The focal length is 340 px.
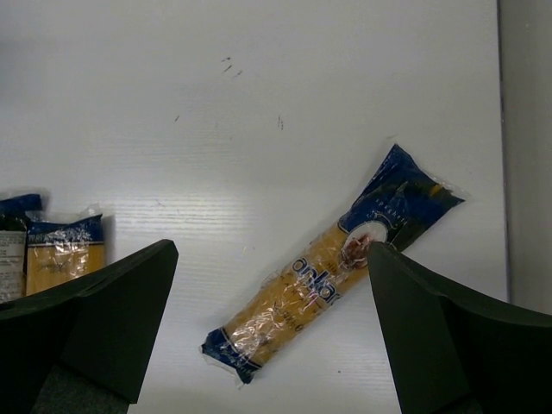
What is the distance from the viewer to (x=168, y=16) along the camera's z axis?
391 mm

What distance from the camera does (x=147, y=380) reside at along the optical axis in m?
0.36

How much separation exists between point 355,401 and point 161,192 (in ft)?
0.99

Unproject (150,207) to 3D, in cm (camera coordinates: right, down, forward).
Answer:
(-14.8, 0.3, 37.6)

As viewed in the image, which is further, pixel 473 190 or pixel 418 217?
pixel 473 190

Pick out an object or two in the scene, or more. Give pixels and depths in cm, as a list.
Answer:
- slanted packet (328, 289): 31.8 cm

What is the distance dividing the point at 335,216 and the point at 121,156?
0.25 meters

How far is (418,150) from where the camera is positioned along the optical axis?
1.166 ft

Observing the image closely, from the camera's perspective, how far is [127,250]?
375 millimetres

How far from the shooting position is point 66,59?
15.70 inches

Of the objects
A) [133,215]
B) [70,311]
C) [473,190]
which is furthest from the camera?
[133,215]

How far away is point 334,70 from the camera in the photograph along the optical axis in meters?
0.37

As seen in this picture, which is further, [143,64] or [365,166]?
[143,64]

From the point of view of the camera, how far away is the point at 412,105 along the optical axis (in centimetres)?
36.0

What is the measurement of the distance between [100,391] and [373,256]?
105 mm

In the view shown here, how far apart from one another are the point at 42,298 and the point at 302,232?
0.29 meters

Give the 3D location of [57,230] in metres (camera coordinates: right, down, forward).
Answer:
(-0.243, 0.028, 0.359)

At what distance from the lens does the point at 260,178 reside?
0.37 meters
